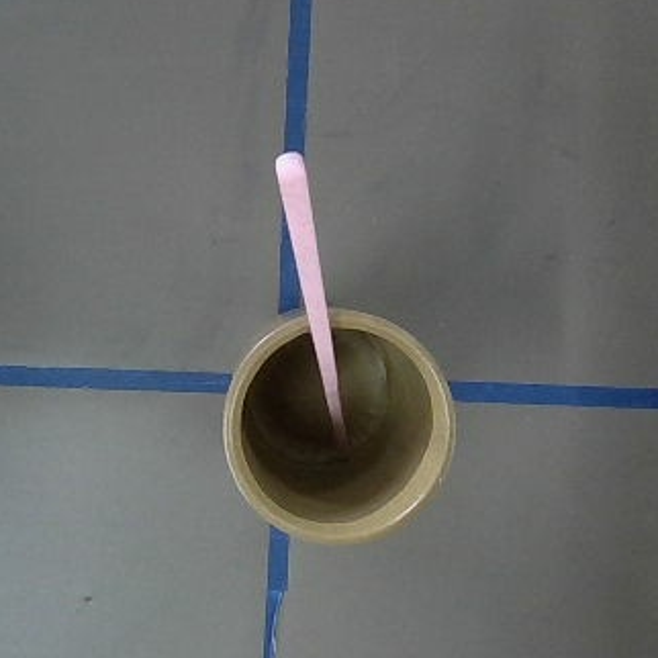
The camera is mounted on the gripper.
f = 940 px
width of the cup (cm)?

8.1

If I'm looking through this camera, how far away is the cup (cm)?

39.0

